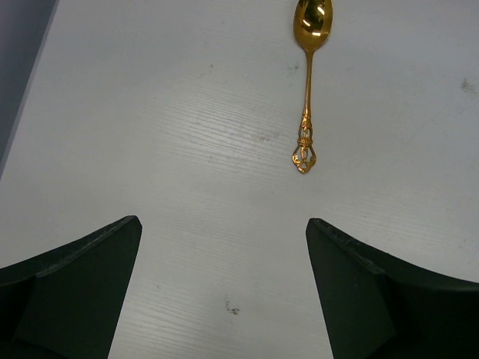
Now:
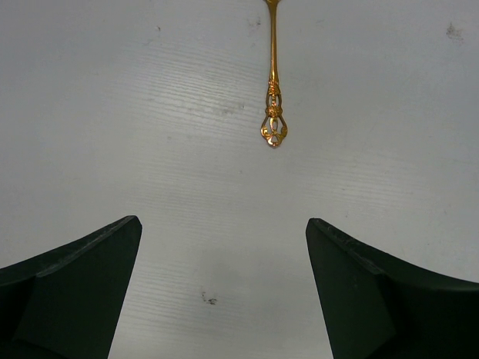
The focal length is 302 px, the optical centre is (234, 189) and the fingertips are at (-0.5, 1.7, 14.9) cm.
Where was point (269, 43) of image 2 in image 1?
[305, 84]
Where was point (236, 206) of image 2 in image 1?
[265, 223]
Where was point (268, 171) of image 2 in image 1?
[296, 193]
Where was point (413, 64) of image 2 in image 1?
[431, 111]
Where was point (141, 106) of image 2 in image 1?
[188, 128]
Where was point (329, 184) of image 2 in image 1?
[352, 210]
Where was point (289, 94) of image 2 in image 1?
[320, 128]
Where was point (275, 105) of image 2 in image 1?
[306, 137]
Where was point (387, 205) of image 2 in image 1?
[405, 235]
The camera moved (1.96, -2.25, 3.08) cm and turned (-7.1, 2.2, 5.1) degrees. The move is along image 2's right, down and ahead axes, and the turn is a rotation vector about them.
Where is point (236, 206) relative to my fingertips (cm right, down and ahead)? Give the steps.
In image 1: (265, 223)
Lens distortion: small
Without the rotation = (265, 223) rotated by (7.1, -2.2, -5.1) degrees = (254, 183)
Disparity in y = 183 - 206 = -23 px
Pixels from centre = 183 - 189 = -6 px
Depth = (focal length · move down - pixels from centre · move ahead) / disparity = (302 · (-2.25) - (-6) · 3.08) / (-23) = (-679.5 - (-18.48)) / (-23) = -661.02 / (-23) = 28.7 cm
Right of the camera = (x - centre x) · depth / focal length = (236 - 234) · 28.7 / 302 = 0.2 cm
Down from the camera = (y - centre y) · depth / focal length = (206 - 189) · 28.7 / 302 = 1.6 cm
From the fingertips = (right, down, depth) - fingertips = (0.2, 1.6, 28.7) - (-0.5, 1.7, 14.9) = (0.7, -0.1, 13.8) cm
Would closing now pinch that exact spot? no
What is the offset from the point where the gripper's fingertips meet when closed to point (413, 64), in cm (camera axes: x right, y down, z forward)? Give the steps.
In image 1: (431, 111)
Lens distortion: small
Without the rotation = (431, 111) rotated by (7.1, -2.2, -5.1) degrees = (414, 55)
Disparity in y = 55 - 64 = -9 px, too small to triangulate
Depth by eye ≈ 29.2 cm
Right of the camera ≈ 17.6 cm
Down from the camera ≈ -12.2 cm
From the fingertips = (right, down, depth) - fingertips = (17.6, -12.2, 29.2) - (-0.5, 1.7, 14.9) = (18.1, -13.9, 14.3) cm
Would closing now pinch that exact spot? no
